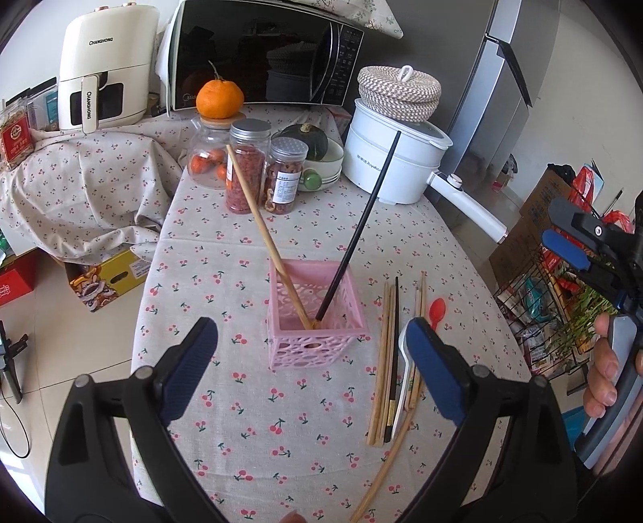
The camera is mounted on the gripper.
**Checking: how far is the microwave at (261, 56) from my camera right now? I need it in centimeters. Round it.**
39 cm

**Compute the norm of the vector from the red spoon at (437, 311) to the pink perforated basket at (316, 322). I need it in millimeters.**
213 mm

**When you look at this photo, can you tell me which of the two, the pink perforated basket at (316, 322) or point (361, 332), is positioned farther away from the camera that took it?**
the pink perforated basket at (316, 322)

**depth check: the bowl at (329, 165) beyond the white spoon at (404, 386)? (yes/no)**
yes

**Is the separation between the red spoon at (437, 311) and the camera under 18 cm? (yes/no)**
no

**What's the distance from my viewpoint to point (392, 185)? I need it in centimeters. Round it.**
48 cm

